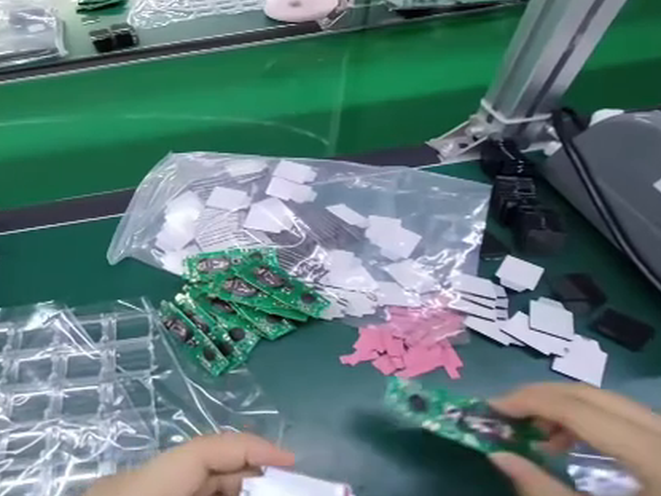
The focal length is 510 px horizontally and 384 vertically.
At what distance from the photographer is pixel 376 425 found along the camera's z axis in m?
0.364

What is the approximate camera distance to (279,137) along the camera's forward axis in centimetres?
92.3

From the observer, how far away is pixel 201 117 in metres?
0.815

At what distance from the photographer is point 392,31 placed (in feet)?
2.406

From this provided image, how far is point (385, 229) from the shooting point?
0.449 m

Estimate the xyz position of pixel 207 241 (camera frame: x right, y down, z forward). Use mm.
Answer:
(-98, -7, 406)

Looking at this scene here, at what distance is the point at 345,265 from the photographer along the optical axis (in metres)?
0.423

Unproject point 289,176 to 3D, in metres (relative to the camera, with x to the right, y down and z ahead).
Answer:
(-0.037, -0.089, 0.477)

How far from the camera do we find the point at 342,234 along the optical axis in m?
0.424

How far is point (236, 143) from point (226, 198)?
49.5 centimetres

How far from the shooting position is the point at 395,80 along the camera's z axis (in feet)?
2.702

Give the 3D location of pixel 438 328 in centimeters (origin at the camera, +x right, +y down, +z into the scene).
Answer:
(7.0, 6.9, 39.7)

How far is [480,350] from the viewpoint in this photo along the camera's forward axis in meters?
0.400
